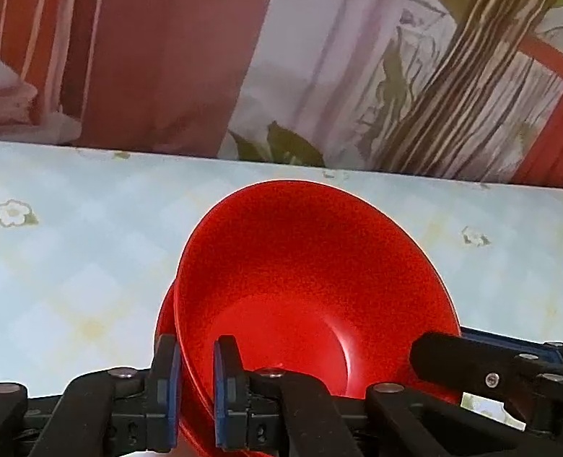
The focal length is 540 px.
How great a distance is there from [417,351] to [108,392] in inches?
5.16

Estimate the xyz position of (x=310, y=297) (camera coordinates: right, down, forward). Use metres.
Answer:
(0.013, 0.029, 0.227)

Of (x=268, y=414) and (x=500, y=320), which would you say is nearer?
(x=268, y=414)

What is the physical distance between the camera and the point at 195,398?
0.144 m

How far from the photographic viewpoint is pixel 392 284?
0.728 ft

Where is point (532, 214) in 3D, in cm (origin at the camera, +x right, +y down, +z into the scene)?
(22.7, -1.1, 44.8)

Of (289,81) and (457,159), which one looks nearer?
(289,81)

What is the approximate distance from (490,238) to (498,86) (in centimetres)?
13.2

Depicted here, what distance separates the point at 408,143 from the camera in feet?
1.528

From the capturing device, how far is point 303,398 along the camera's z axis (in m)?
0.095

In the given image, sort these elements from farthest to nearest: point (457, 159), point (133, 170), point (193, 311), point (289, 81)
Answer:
point (457, 159) → point (289, 81) → point (133, 170) → point (193, 311)

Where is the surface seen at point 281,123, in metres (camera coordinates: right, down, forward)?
(0.001, -0.082, 0.422)

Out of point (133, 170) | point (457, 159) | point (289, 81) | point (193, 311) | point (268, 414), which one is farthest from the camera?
point (457, 159)

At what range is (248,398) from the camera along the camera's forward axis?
10.4 cm

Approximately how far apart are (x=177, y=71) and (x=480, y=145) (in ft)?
0.934

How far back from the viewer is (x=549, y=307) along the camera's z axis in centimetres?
36.7

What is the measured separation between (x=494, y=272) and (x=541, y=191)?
16.6 cm

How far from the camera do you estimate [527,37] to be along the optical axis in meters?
0.392

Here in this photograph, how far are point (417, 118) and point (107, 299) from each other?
30.6 centimetres

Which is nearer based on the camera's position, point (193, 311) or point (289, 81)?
point (193, 311)

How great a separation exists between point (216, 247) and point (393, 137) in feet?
0.990

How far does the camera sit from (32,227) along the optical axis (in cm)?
26.2

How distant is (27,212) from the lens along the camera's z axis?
268 millimetres
